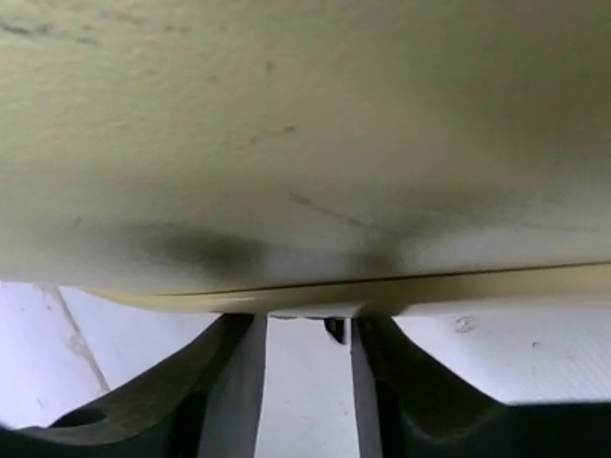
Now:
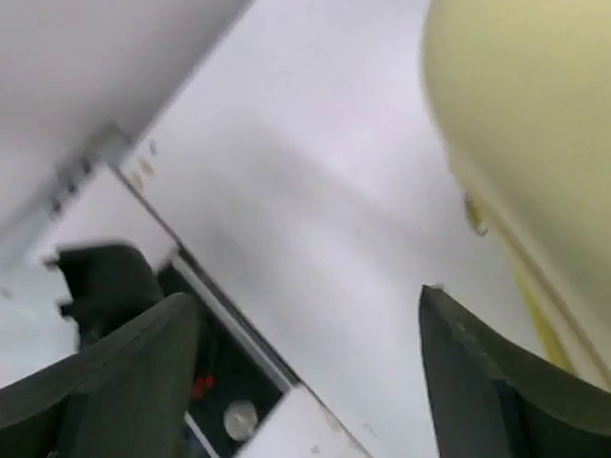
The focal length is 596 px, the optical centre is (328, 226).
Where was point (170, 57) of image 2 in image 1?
out of view
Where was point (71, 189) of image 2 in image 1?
out of view
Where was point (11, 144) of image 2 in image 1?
out of view
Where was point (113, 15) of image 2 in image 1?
out of view
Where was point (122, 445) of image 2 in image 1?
on the gripper
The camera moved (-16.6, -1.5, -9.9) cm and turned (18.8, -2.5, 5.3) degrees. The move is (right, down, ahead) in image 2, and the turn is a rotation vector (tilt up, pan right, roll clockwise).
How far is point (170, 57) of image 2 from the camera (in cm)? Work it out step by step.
Match in image 1: out of view, so can't triangulate
Depth ≈ 72.9 cm
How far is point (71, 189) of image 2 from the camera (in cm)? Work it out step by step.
Match in image 1: out of view, so can't triangulate
Depth ≈ 74.1 cm
